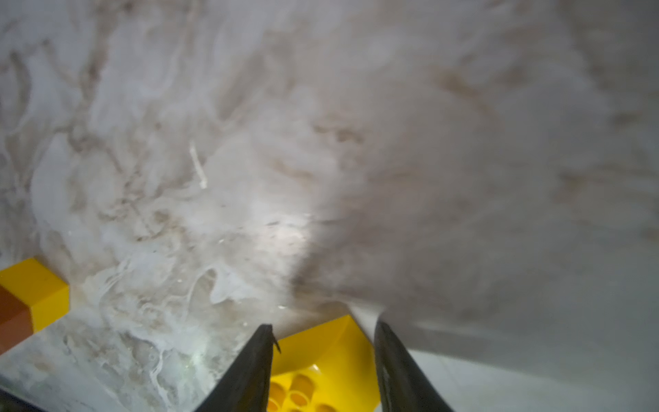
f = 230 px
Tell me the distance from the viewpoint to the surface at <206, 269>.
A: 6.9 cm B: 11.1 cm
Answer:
B: 11.1 cm
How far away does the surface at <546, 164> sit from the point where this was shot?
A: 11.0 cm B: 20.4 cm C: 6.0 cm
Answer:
C: 6.0 cm
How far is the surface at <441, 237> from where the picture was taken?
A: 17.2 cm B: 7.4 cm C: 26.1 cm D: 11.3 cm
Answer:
B: 7.4 cm
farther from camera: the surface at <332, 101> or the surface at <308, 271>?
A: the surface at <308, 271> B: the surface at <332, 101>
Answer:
A: the surface at <308, 271>
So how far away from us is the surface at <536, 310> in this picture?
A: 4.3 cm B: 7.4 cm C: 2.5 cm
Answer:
B: 7.4 cm
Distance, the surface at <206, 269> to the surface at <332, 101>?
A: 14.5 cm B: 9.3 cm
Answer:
B: 9.3 cm
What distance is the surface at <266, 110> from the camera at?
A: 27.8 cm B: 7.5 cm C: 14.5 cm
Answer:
B: 7.5 cm
